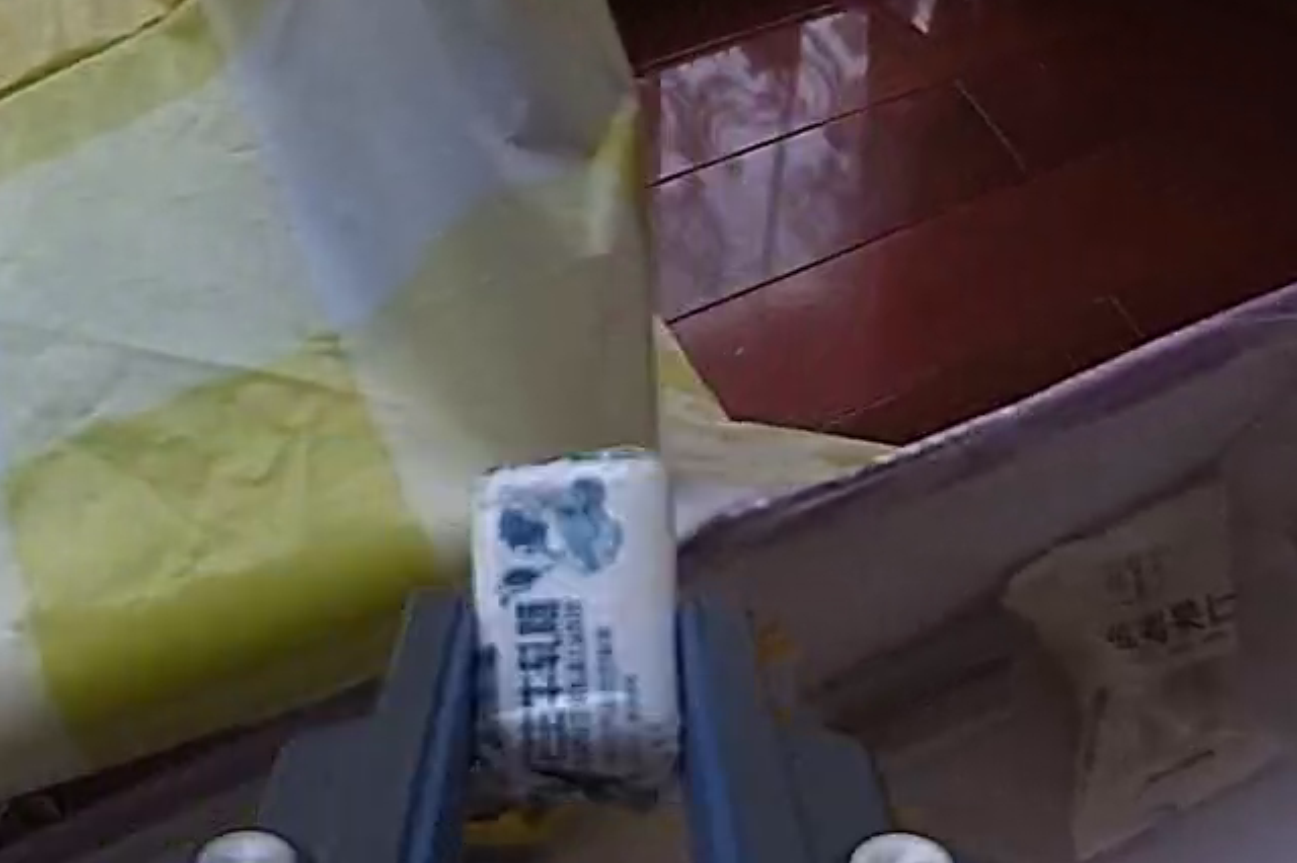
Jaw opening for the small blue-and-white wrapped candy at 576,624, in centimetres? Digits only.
1.9
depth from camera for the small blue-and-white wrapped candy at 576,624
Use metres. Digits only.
0.115
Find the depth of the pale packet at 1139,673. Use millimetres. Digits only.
260
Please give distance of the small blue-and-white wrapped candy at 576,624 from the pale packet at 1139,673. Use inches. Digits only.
7.9
